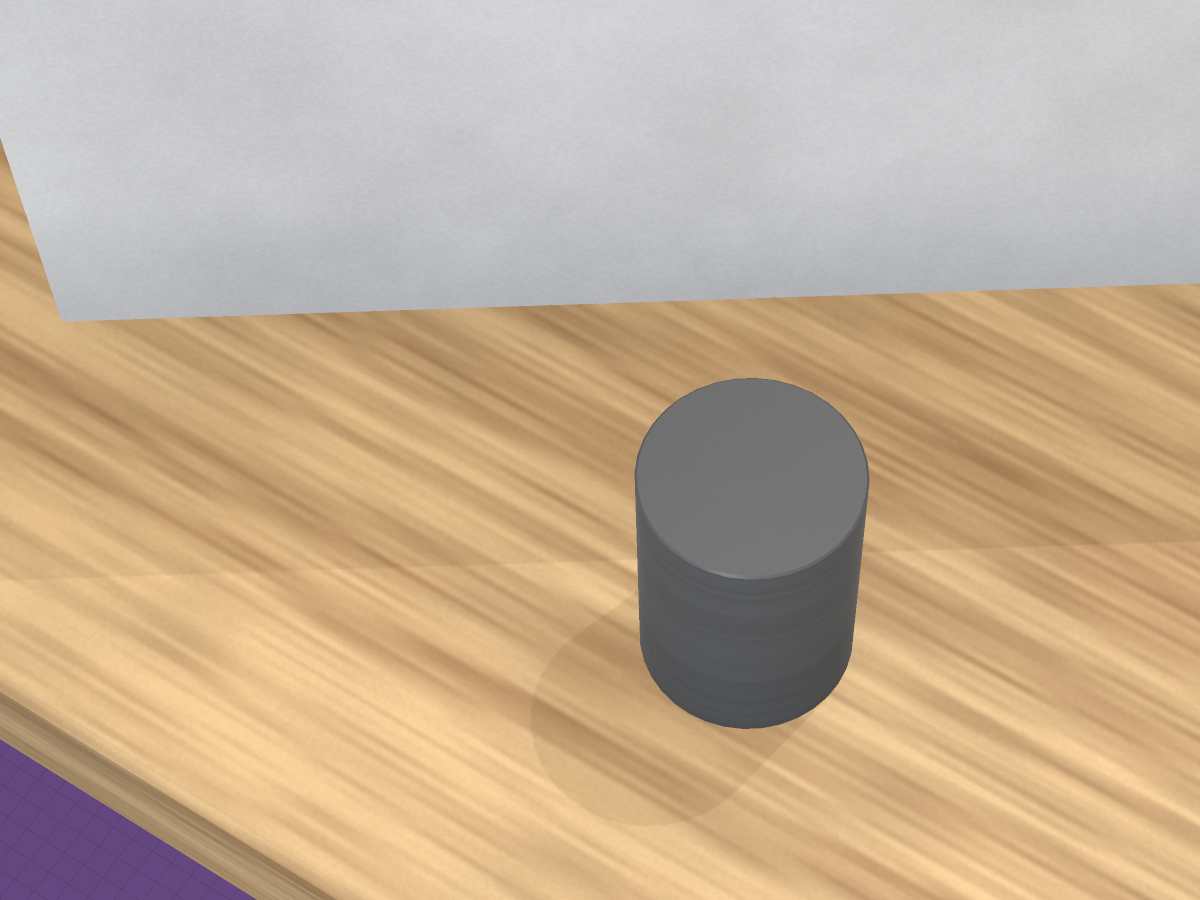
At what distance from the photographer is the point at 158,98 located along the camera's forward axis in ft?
1.51

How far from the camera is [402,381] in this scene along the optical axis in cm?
50.7

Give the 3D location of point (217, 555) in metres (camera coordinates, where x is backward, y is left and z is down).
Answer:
(-0.489, 0.065, 0.018)

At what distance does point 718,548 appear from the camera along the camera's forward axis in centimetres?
42.8

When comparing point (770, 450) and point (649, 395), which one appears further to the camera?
point (649, 395)

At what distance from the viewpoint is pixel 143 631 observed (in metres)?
0.48

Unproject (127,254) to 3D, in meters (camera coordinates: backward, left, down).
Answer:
(-0.498, 0.082, -0.034)

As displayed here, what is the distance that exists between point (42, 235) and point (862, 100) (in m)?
0.14

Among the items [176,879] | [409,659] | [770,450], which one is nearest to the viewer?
[770,450]

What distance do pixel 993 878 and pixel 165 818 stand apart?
138 millimetres

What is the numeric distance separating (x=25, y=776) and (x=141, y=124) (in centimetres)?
79.9

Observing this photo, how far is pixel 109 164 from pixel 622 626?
0.377 ft

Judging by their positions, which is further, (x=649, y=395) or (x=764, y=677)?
(x=649, y=395)

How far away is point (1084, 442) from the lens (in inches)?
19.54

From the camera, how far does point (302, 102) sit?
46.3 centimetres

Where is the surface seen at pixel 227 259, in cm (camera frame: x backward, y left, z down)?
(-50.0, 6.5, -3.3)

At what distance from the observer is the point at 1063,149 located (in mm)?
478

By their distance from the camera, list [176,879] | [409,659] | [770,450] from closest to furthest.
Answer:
1. [770,450]
2. [409,659]
3. [176,879]

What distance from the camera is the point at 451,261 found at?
0.50m

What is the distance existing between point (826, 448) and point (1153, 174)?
0.292 ft

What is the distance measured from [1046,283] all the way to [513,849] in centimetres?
14.2

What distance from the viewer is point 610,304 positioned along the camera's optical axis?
1.686ft
